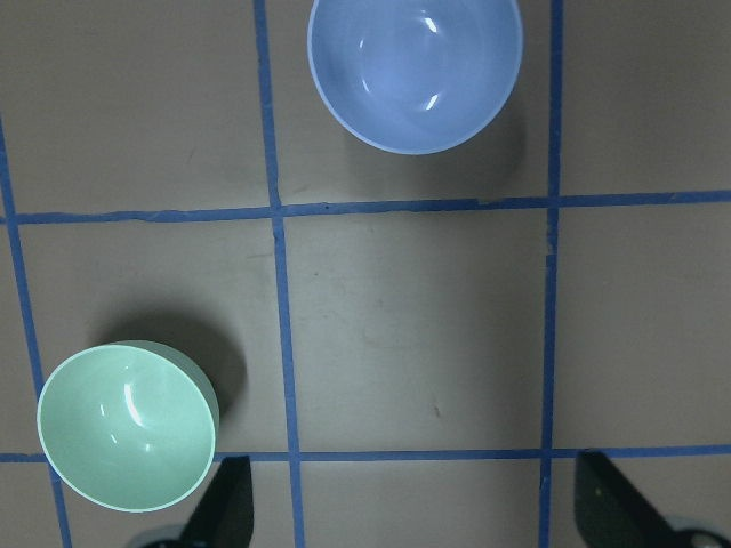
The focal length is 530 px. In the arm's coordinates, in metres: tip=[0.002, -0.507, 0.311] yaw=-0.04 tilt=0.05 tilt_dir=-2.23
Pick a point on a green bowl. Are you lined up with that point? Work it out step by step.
Green bowl: pixel (128, 410)
Spot straight below the gripper: (395, 284)
Offset right in the image ~ -0.254 m
Offset up in the image ~ -0.115 m
Image right, in the arm's axes = (cos(yaw), sin(yaw)) = (cos(-0.04), sin(-0.04)) = (0.999, -0.040)
Image up, in the arm's axes = (-sin(yaw), cos(yaw)) = (0.040, 0.999)
Move = offset right * image right + offset up * image up = -0.254 * (0.999, -0.040) + (-0.115) * (0.040, 0.999) = (-0.258, -0.105) m
Goal = tip + move = (0.002, -0.507) + (-0.258, -0.105) = (-0.256, -0.612) m
Distance to move = sqrt((-0.258)**2 + (-0.105)**2) = 0.279 m
Lined up (within 0.02 m)? 0.279 >= 0.02, so no
